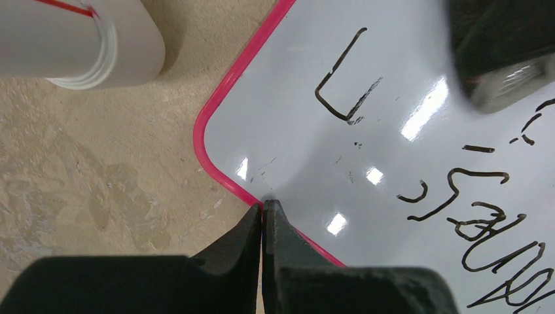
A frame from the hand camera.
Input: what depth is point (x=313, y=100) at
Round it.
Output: About 13 cm
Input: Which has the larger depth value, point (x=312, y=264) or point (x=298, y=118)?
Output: Point (x=298, y=118)
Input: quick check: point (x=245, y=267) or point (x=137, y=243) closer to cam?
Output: Point (x=245, y=267)
